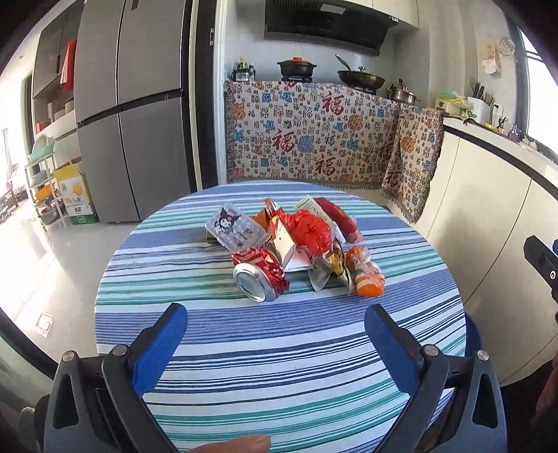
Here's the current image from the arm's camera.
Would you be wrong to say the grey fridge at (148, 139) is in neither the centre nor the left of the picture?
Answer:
yes
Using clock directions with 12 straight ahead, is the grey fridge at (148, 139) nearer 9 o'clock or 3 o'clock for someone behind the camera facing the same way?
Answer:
9 o'clock
